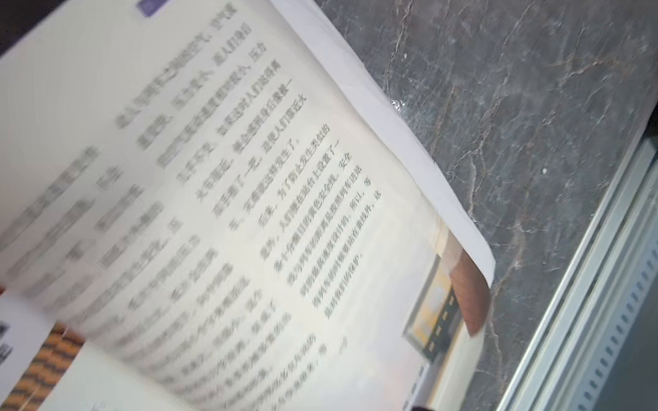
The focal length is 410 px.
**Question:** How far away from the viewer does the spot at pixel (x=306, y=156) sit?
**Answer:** ~178 millimeters.

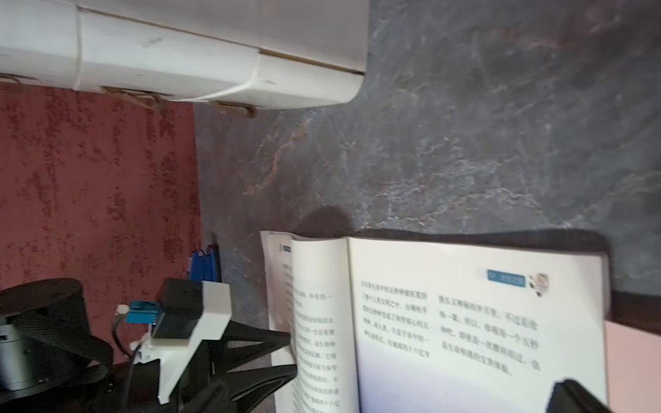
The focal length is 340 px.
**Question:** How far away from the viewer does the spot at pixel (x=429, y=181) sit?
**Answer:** ~204 millimeters.

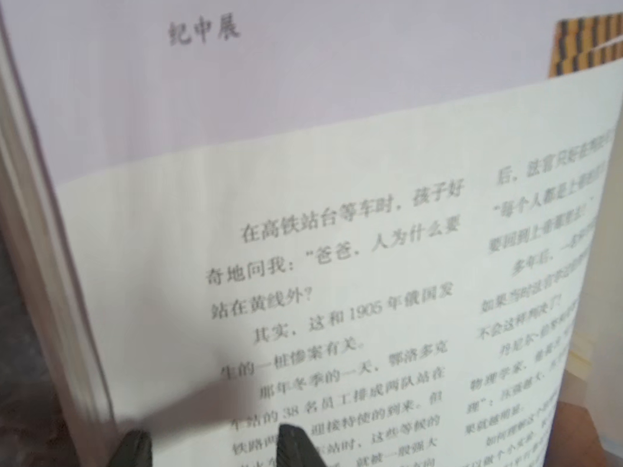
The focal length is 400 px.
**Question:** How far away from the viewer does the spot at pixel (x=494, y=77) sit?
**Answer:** ~86 millimeters.

